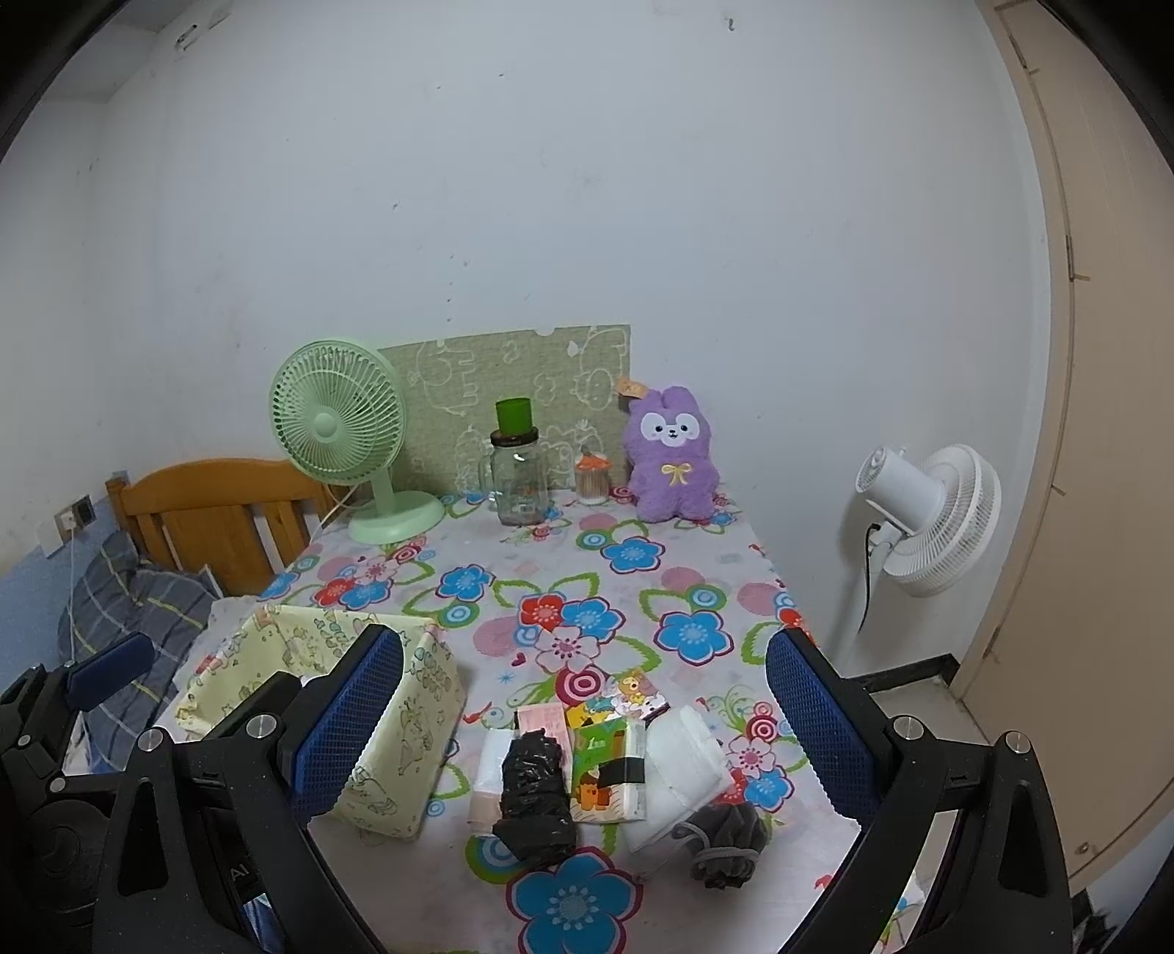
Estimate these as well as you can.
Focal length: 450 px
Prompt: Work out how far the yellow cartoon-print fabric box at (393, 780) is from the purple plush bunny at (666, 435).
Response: The straight-line distance between the yellow cartoon-print fabric box at (393, 780) and the purple plush bunny at (666, 435) is 58 cm.

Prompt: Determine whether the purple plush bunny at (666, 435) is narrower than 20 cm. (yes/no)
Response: Yes.

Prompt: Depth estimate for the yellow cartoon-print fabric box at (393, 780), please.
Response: From the viewpoint of this photo, the yellow cartoon-print fabric box at (393, 780) is 23 cm away.

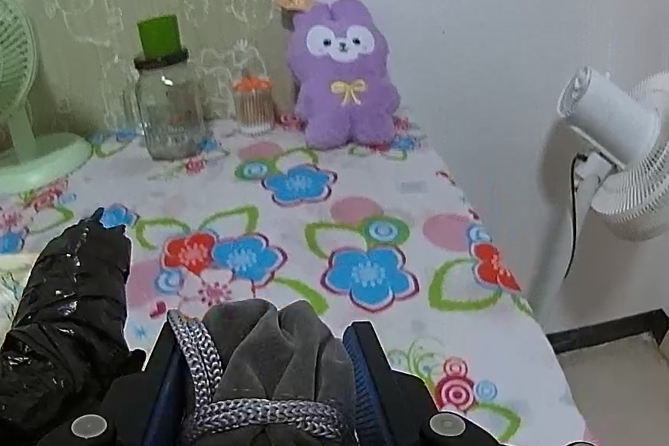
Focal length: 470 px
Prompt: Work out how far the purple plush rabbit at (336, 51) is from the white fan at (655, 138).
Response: The straight-line distance between the purple plush rabbit at (336, 51) and the white fan at (655, 138) is 50 cm.

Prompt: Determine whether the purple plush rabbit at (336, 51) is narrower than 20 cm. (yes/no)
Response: Yes.

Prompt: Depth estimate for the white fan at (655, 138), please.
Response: From the viewpoint of this photo, the white fan at (655, 138) is 52 cm away.

